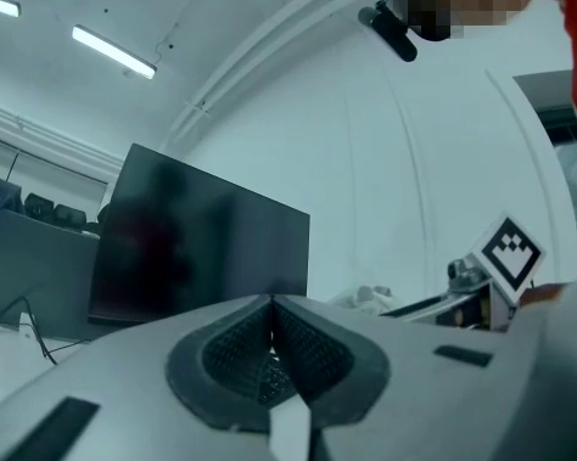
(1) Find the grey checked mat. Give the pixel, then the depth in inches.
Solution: Grey checked mat not found.
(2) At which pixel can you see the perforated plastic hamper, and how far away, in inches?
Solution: Not in the image.
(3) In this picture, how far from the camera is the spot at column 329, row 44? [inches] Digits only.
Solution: 44.7
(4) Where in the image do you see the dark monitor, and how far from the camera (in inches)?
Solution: column 199, row 245, 15.2 inches
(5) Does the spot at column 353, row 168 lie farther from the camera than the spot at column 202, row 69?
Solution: Nope.
